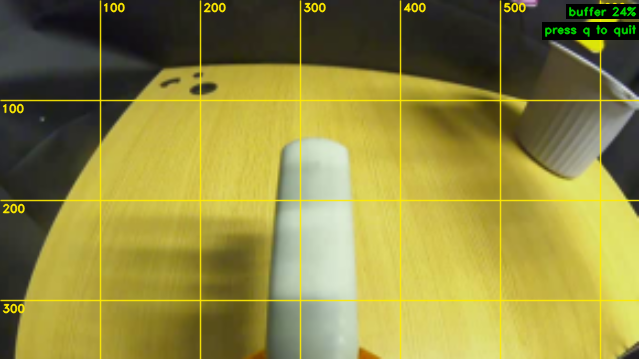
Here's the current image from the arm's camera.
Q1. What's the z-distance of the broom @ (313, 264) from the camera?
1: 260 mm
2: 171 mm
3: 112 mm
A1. 3

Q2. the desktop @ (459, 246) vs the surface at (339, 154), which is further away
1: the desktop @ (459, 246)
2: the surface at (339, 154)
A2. 1

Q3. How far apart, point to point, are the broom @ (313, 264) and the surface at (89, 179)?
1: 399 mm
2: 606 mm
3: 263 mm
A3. 1

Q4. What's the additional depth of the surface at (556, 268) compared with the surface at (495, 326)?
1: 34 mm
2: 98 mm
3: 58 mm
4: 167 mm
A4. 3

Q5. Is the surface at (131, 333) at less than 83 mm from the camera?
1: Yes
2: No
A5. 2

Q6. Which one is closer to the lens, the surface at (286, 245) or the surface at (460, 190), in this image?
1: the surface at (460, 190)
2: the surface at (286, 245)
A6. 2

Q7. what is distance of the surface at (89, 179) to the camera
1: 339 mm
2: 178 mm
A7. 1

